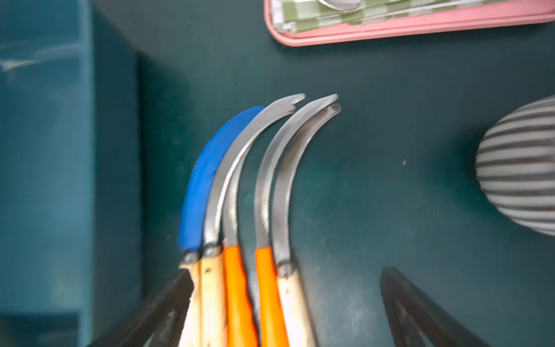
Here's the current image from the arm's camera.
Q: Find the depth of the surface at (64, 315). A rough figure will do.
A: 21 cm.
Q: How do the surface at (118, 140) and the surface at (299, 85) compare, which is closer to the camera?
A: The surface at (118, 140).
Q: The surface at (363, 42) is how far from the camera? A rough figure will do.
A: 21 cm.
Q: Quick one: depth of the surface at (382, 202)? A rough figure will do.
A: 20 cm.
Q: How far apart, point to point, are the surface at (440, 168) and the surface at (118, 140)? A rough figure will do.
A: 31 cm.
